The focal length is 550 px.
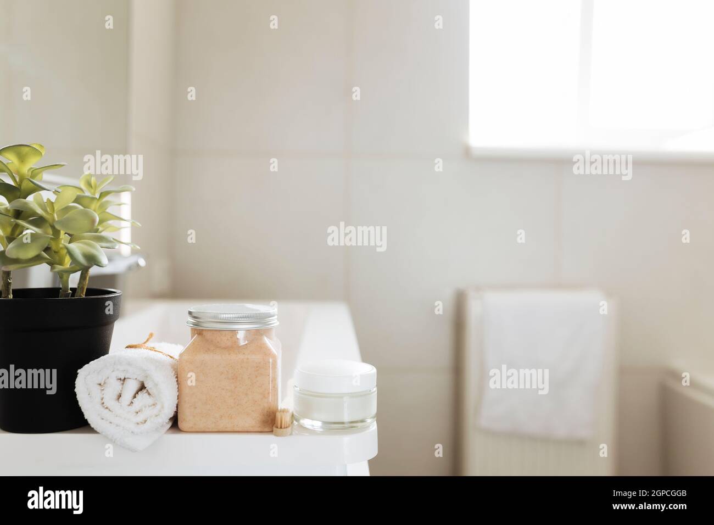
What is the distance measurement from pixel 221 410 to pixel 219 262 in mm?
1129

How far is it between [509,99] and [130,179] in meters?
1.07

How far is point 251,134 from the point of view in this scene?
1511mm

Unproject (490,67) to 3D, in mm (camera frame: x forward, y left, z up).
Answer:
(1607, -390, 568)

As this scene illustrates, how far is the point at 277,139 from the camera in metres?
1.51

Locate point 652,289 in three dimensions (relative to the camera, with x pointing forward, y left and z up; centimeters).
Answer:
(158, -85, -8)

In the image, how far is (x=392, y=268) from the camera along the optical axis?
154 centimetres

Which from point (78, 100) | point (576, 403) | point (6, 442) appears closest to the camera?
point (6, 442)

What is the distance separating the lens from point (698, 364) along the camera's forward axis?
1.59 metres

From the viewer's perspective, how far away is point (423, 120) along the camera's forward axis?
1.52 m

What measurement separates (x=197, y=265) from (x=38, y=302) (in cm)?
112

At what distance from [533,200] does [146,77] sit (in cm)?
105

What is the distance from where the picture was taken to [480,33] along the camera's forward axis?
62.6 inches

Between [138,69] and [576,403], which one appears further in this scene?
[576,403]

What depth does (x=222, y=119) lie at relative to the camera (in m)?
1.50

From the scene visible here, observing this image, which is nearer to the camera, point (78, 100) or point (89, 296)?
point (89, 296)

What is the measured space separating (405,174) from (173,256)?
68cm

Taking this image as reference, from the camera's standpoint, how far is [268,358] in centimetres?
44

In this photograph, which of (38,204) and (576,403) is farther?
(576,403)

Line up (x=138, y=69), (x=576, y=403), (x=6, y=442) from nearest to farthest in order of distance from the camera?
(x=6, y=442), (x=138, y=69), (x=576, y=403)

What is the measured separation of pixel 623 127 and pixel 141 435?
165cm

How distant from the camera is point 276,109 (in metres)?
1.51

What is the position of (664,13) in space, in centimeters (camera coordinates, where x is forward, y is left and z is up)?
(163, -91, 74)
